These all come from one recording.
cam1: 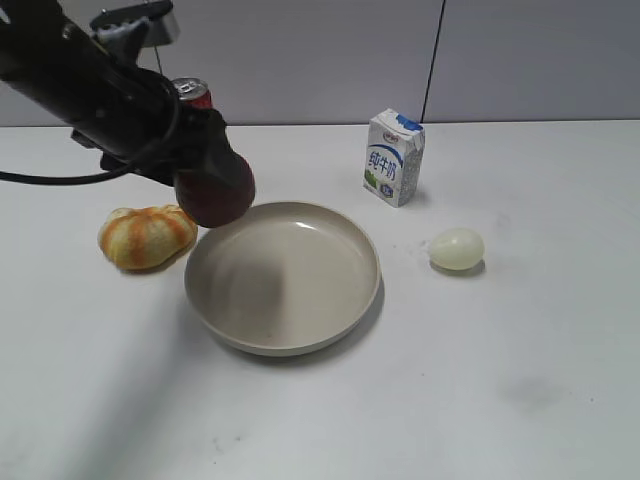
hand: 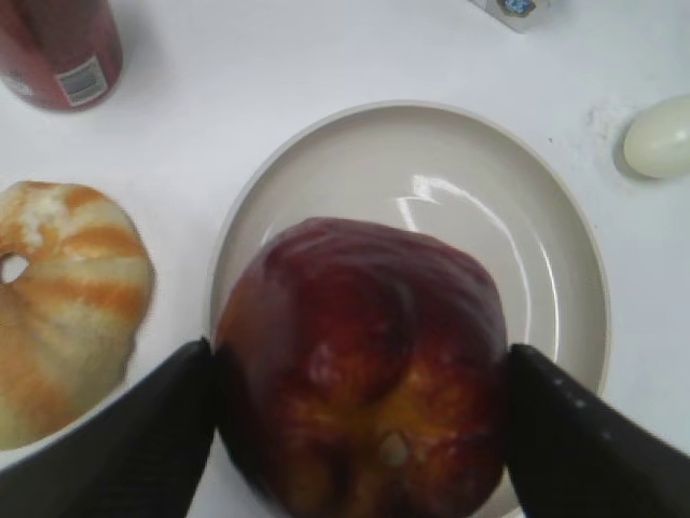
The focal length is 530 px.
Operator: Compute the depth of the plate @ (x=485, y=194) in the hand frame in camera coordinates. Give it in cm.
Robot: approximately 30.4 cm
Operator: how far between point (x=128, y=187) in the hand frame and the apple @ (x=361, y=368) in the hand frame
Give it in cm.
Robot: approximately 22.3 cm
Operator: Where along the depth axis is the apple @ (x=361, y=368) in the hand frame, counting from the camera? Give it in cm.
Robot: approximately 8.7 cm
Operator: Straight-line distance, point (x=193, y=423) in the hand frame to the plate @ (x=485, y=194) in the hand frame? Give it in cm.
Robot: approximately 23.5 cm
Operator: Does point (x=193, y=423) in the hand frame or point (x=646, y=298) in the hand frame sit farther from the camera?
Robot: point (x=646, y=298) in the hand frame
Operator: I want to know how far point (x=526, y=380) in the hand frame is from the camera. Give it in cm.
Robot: approximately 10.3 cm
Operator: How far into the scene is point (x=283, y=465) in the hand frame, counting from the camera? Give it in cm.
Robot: approximately 9.0 cm
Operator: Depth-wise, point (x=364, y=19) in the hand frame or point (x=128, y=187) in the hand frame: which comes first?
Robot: point (x=128, y=187) in the hand frame
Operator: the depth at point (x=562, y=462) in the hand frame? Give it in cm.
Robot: approximately 8.9 cm
